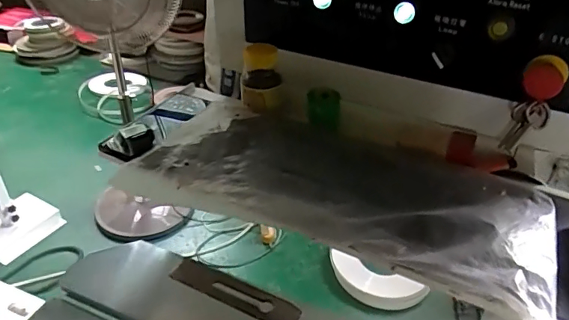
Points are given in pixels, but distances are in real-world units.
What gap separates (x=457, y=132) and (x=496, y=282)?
24.7cm

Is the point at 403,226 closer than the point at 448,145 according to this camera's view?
Yes

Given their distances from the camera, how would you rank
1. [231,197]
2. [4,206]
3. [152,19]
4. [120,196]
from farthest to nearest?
[120,196] > [4,206] > [152,19] > [231,197]

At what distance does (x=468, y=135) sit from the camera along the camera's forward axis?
23.08 inches

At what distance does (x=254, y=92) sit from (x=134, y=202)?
5.266 feet

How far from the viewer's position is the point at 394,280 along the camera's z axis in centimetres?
174.6

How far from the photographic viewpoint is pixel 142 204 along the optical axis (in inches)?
81.40

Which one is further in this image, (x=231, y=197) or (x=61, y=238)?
(x=61, y=238)

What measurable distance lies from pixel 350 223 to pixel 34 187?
2.311 metres

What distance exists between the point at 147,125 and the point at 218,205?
0.174 metres

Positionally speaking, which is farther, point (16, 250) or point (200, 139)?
point (16, 250)

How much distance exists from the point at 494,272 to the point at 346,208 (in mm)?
153

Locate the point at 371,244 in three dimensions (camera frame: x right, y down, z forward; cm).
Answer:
(8.5, 8.2, 44.6)

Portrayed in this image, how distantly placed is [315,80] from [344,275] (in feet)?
4.332

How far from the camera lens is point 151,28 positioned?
175.5cm

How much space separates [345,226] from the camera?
460 mm

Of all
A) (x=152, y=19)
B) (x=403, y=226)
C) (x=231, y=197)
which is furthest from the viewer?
(x=152, y=19)

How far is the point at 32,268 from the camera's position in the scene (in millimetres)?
1957

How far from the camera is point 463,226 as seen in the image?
1.447 ft

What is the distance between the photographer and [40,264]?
197.1 centimetres

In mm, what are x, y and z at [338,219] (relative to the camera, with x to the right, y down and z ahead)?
(55, 61, 468)

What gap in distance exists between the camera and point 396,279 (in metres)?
1.744

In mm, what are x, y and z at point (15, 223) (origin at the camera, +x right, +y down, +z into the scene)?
(-1138, 271, 1937)
